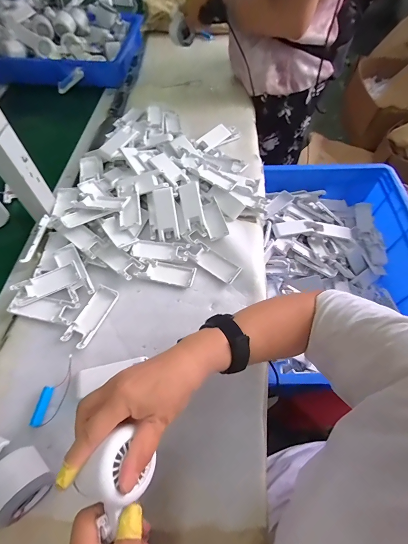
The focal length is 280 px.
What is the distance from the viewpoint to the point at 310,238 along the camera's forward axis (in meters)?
0.716

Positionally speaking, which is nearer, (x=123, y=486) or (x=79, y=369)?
(x=123, y=486)

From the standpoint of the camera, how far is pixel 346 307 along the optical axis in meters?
0.311

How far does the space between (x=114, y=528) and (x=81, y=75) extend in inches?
36.73

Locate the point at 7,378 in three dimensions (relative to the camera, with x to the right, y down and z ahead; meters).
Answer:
(-0.282, 0.152, 0.400)

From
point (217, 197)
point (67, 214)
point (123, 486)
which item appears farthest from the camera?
point (217, 197)

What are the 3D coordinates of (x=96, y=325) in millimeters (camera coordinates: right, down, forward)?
(-172, 85, 445)

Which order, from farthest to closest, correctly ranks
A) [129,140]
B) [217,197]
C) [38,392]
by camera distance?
[129,140]
[217,197]
[38,392]

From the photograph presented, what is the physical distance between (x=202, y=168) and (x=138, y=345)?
36.9 centimetres

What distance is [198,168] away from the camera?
1.878 feet

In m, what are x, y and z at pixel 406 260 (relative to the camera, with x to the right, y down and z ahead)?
(0.467, -0.028, 0.646)

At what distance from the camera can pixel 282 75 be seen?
0.699 meters

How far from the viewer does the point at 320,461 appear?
26.6cm

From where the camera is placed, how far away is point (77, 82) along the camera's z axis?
75.7 cm

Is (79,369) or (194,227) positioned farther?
(194,227)

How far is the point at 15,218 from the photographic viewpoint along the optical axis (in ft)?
1.944

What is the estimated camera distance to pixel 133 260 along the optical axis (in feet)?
1.624

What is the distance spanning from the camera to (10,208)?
583mm

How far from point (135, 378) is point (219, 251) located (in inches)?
12.13

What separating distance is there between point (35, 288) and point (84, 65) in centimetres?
63.3

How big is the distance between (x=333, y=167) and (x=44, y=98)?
987mm

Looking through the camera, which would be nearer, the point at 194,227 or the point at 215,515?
the point at 215,515

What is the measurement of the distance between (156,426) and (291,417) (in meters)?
0.496
